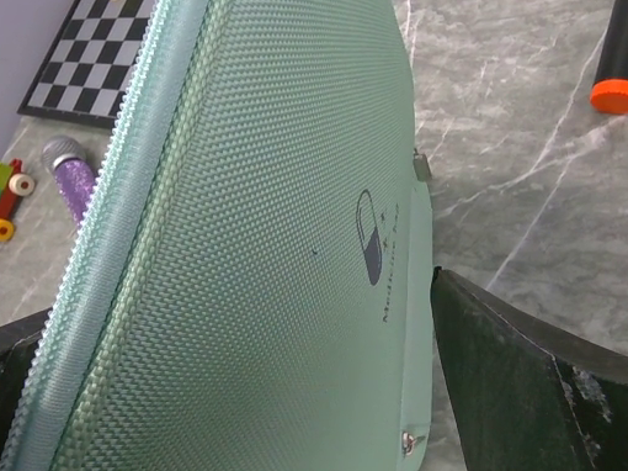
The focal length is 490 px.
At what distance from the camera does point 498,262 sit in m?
0.357

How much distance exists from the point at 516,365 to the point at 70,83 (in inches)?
27.30

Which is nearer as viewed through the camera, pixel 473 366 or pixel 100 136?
pixel 473 366

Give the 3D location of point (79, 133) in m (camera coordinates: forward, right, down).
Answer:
(0.624, -0.308, -0.133)

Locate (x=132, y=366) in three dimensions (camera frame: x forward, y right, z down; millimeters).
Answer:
(66, -25, 18)

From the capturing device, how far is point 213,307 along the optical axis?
0.075m

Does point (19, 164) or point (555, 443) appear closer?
point (555, 443)

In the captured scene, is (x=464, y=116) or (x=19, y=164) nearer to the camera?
(x=464, y=116)

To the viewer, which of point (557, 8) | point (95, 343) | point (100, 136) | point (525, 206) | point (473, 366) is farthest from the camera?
point (100, 136)

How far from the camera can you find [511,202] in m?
0.366

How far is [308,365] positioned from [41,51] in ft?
2.742

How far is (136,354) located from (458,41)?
1.433 ft

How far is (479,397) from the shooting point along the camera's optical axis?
0.109 metres

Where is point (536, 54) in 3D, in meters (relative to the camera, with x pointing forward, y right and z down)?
(0.393, 0.183, -0.149)

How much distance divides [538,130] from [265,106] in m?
0.352

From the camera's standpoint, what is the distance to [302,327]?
0.325 feet

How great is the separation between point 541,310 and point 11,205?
629 mm

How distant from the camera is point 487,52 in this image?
1.356 feet

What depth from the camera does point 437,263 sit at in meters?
0.376

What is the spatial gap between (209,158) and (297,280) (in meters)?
0.034

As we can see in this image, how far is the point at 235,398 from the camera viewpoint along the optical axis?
0.274 ft

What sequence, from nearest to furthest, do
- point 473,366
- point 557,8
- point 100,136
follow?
point 473,366, point 557,8, point 100,136

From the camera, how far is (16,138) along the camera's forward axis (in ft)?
2.261
